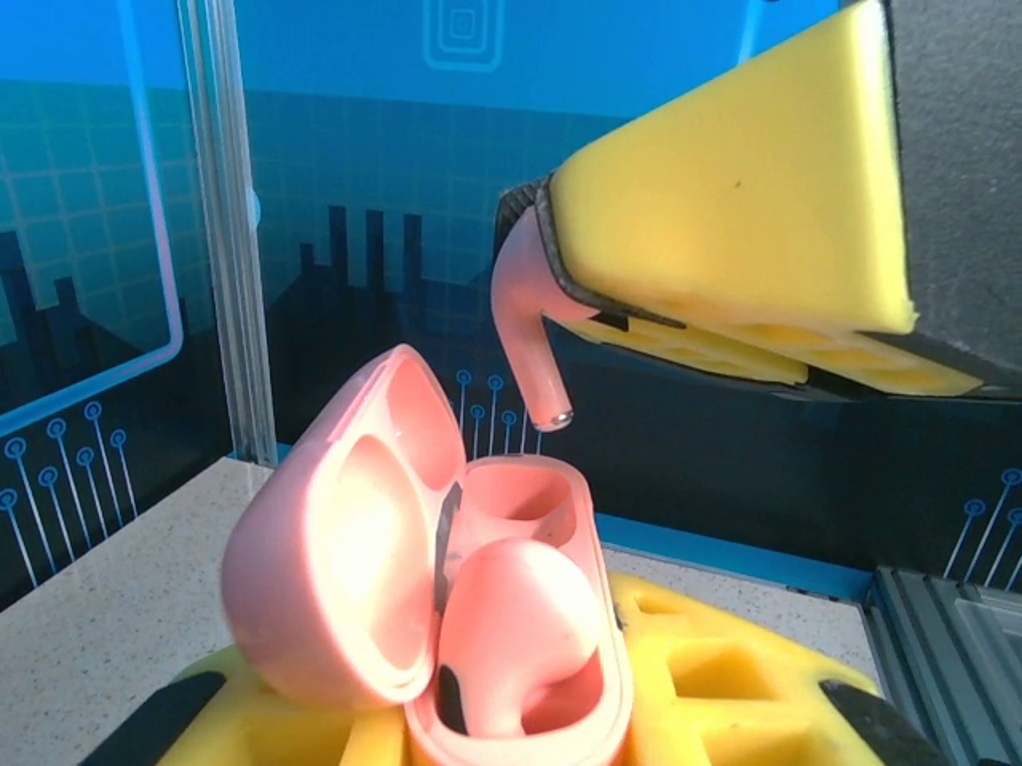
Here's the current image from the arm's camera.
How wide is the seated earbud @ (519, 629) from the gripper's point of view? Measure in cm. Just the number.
1.3
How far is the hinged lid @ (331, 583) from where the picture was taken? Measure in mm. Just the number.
47
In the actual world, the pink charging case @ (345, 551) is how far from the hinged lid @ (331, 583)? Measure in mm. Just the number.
9
